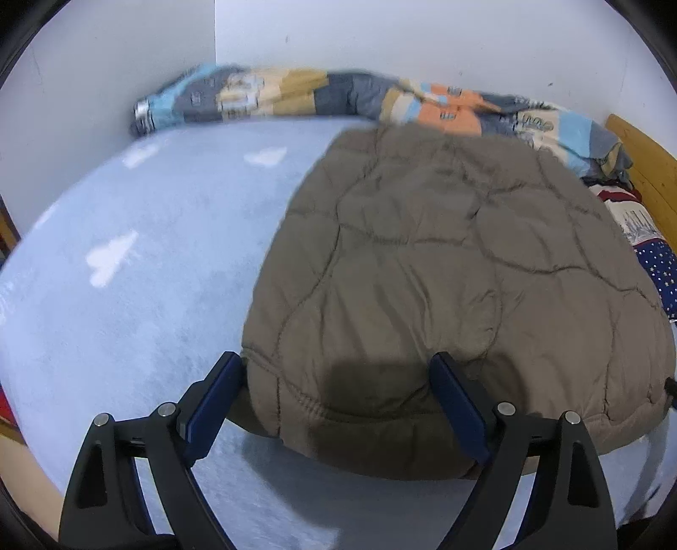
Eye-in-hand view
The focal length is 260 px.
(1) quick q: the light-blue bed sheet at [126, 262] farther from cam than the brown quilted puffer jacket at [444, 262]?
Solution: yes
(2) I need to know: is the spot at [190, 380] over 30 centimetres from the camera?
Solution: no
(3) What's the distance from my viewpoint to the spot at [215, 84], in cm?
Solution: about 53.8 centimetres
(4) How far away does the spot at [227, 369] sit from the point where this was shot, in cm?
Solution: about 9.6 centimetres
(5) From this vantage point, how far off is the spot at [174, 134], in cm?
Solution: about 52.4 centimetres
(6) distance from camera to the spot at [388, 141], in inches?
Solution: about 8.4 inches
